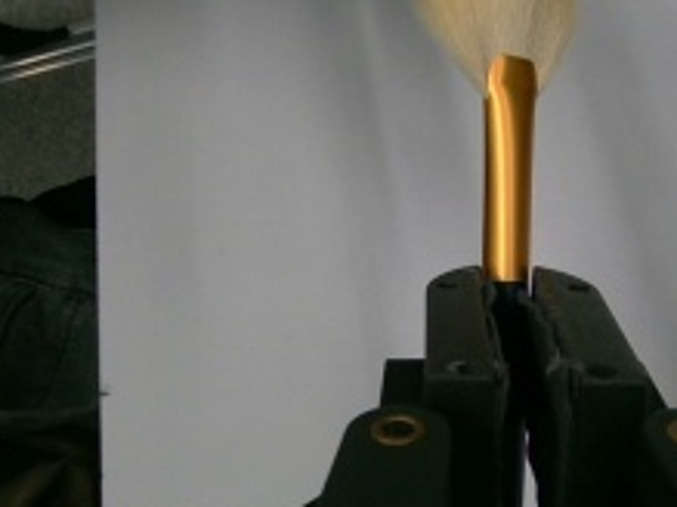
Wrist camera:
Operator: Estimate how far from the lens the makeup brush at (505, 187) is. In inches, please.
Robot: Approximately 3.4 in.
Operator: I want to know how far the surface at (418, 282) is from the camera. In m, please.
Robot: Its depth is about 0.209 m.
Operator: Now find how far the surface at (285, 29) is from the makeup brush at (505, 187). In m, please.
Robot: ~0.207 m
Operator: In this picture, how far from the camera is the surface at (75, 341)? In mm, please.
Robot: Roughly 339 mm from the viewpoint.
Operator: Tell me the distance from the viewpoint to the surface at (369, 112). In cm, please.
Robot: 24.4 cm.
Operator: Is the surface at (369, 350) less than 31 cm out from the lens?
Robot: Yes.
